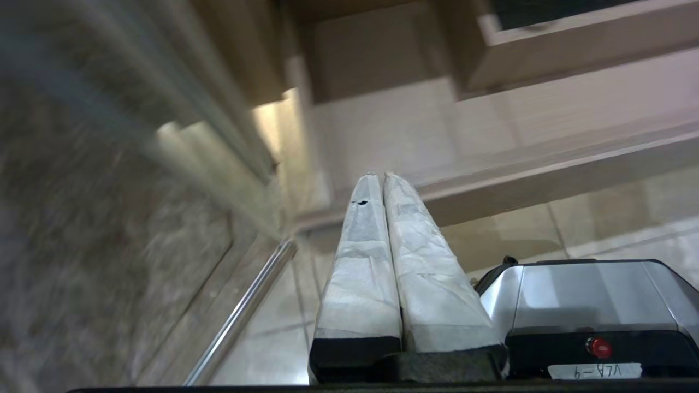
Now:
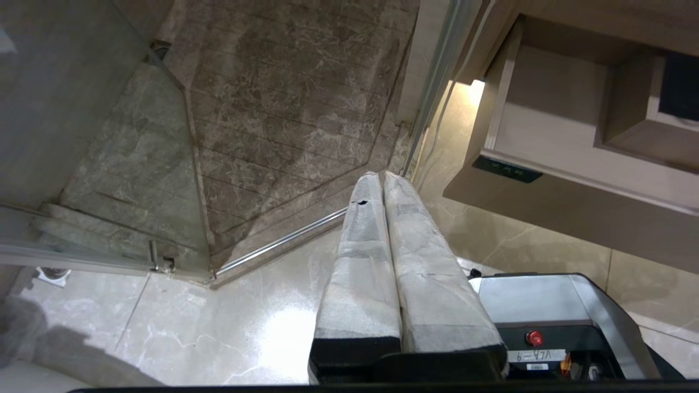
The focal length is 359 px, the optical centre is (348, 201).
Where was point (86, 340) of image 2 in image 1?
out of view
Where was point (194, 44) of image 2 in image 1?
out of view
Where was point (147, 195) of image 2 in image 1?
out of view
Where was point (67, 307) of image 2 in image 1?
out of view
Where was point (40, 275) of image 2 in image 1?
out of view
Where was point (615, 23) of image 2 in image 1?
out of view
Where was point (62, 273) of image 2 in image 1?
out of view
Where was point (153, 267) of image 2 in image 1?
out of view
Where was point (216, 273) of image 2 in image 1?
out of view
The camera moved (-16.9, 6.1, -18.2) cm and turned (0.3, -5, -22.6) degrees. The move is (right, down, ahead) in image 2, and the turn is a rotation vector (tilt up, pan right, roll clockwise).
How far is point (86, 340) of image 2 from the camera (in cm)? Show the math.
Match in image 1: out of view, so can't triangulate
Depth by eye ≈ 82.6 cm
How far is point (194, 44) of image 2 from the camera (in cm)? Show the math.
Match in image 1: out of view, so can't triangulate
Depth by eye ≈ 104.8 cm
